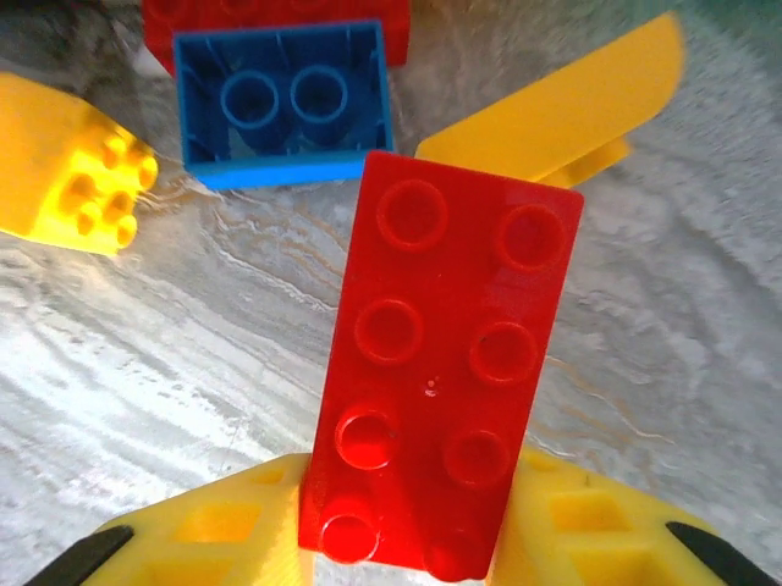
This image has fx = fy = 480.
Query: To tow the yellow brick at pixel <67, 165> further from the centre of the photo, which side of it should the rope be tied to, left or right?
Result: Left.
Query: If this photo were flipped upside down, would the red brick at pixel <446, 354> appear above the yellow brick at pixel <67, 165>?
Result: Yes.
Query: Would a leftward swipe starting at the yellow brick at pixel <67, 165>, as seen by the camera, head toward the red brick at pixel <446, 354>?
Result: No.
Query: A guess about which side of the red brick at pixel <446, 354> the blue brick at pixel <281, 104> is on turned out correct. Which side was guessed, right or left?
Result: Left.
